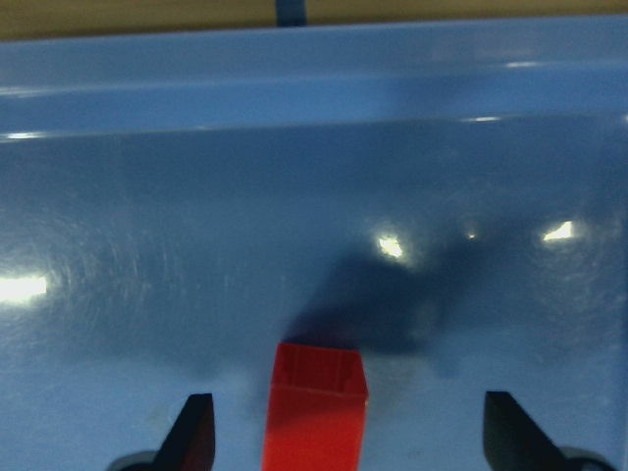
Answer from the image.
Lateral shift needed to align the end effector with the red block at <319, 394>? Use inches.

0.5 in to the left

